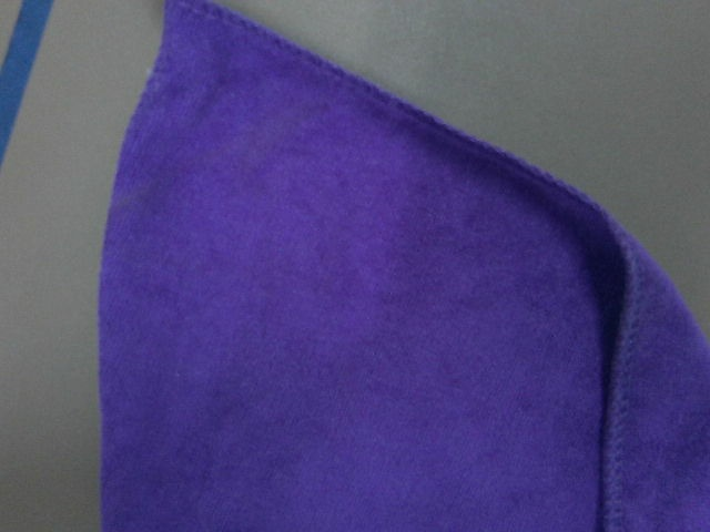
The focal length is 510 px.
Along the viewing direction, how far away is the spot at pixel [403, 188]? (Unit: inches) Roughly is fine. 7
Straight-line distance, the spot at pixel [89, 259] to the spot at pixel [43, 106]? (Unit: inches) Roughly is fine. 2
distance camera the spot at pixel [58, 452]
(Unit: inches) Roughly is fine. 7
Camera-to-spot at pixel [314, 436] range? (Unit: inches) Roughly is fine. 7
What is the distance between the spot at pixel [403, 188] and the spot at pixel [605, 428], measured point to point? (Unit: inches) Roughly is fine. 4
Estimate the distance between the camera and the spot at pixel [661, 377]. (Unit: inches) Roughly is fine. 6
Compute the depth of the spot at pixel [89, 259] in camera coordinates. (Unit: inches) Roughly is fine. 7
